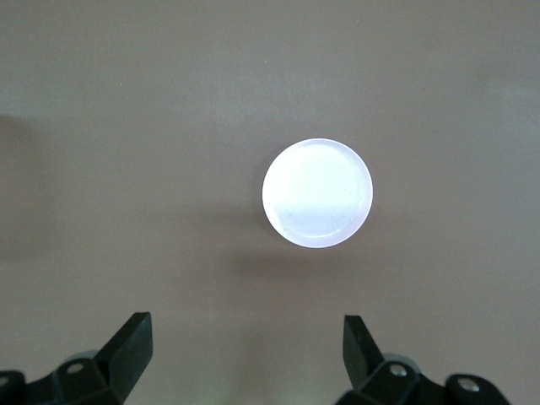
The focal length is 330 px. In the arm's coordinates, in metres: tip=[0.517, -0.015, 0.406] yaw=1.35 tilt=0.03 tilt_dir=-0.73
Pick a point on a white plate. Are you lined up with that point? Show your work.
White plate: pixel (317, 187)
Where the gripper would land: (266, 206)
Error right in the image ≈ 0.087 m
Error up in the image ≈ 0.031 m
Image right, in the arm's axes = (cos(yaw), sin(yaw)) = (cos(1.35), sin(1.35)) = (0.219, 0.976)
Image up, in the arm's axes = (-sin(yaw), cos(yaw)) = (-0.976, 0.219)
Move = error right × image right + error up × image up = 0.087 × (0.219, 0.976) + 0.031 × (-0.976, 0.219) = (-0.011, 0.092) m
New position = tip + move = (0.517, -0.015) + (-0.011, 0.092) = (0.506, 0.077) m
Distance to move = √((-0.011)² + 0.092²) = 0.093 m
Lined up (within 0.02 m)? 0.093 ≥ 0.02, so no
